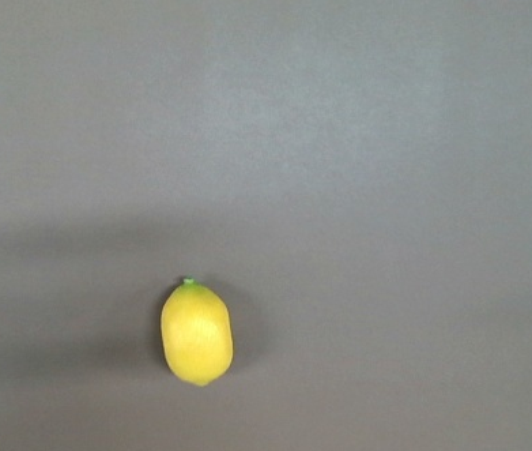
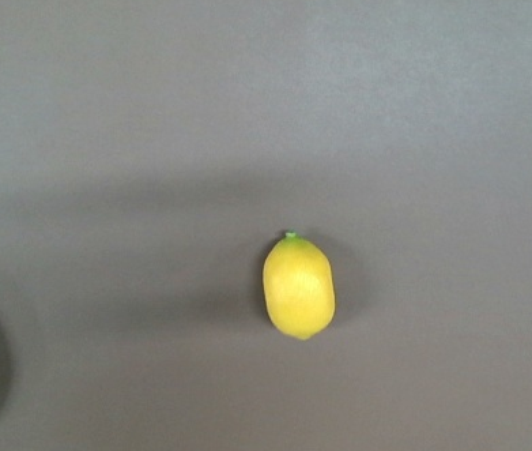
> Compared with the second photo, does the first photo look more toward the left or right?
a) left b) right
b
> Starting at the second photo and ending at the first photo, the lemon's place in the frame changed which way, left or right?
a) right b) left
b
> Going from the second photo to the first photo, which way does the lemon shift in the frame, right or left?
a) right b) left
b
